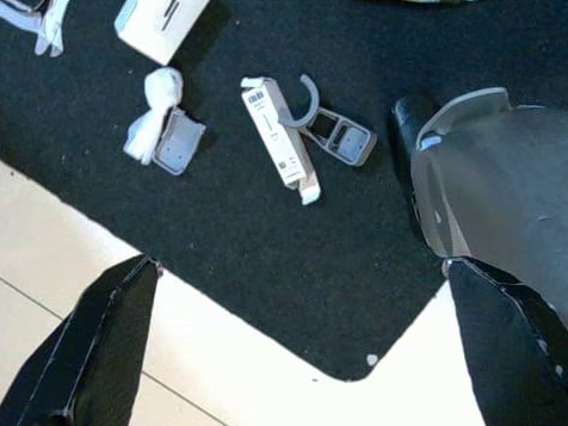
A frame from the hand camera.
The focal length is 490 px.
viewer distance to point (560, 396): 7.2 cm
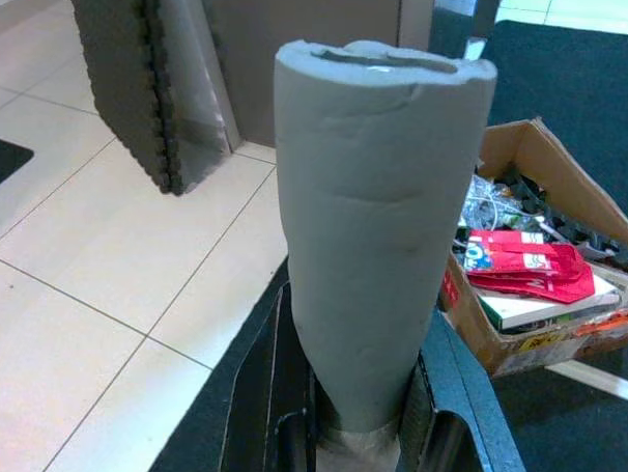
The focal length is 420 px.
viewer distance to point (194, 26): 93.6 cm
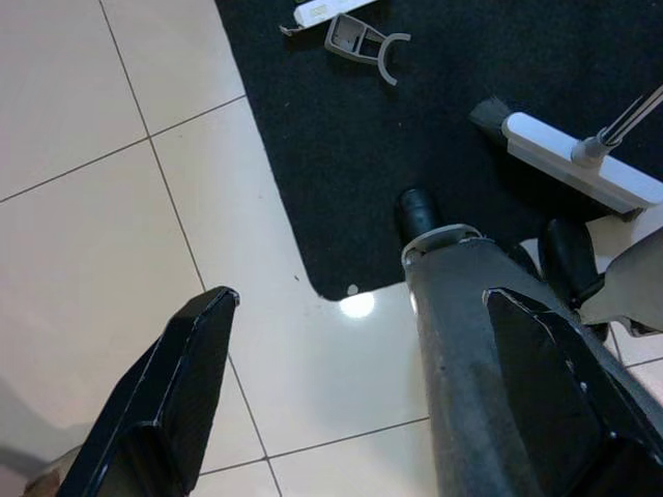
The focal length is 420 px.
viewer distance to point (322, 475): 71.4 cm
